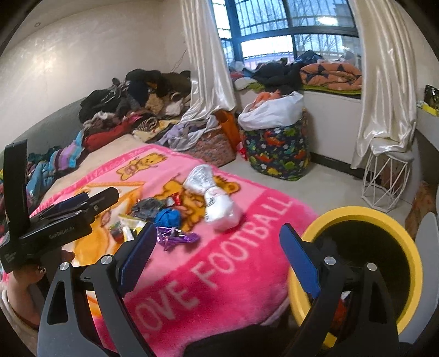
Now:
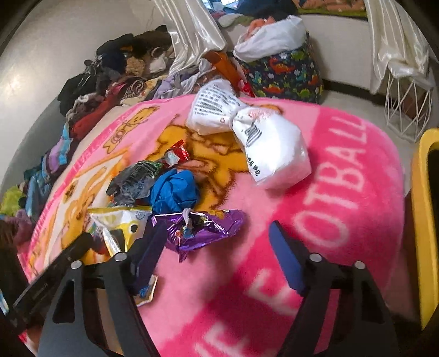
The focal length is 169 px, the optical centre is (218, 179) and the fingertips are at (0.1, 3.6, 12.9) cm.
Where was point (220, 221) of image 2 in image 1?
[187, 235]
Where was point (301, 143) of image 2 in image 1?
[233, 211]
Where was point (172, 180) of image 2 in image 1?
[168, 213]
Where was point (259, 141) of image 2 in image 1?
[212, 206]
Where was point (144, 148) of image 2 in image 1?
[153, 189]
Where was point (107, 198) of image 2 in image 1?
[124, 211]
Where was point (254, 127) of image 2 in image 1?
[213, 198]
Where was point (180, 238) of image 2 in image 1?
[167, 238]
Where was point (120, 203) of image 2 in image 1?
[138, 216]
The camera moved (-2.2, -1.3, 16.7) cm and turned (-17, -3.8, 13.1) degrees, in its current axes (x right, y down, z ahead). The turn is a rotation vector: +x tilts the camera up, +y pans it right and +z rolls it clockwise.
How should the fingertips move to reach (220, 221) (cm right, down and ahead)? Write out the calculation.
In image 1: (187, 235)
Lens distortion: too large to triangulate
Estimated depth: about 12.8 cm
Right of the camera = (x - centre x) * depth / focal length = (220 - 218) * 12.8 / 169 = 0.2 cm
Down from the camera = (y - centre y) * depth / focal length = (221 - 179) * 12.8 / 169 = 3.2 cm
From the fingertips = (right, down, depth) - fingertips = (0.2, 3.2, 12.8) - (0.1, 3.6, 12.9) = (0.1, -0.4, -0.1) cm
Between the fingers? yes
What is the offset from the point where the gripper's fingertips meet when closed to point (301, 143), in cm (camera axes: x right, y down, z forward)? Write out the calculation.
In image 1: (233, 211)
Lens distortion: too large to triangulate
Estimated depth: about 11.9 cm
Right of the camera: about 6.6 cm
Down from the camera: about -2.9 cm
From the fingertips = (right, down, depth) - fingertips = (6.6, -2.9, 11.9) - (0.1, 3.6, 12.9) = (6.5, -6.5, -1.0) cm
Between the fingers? no
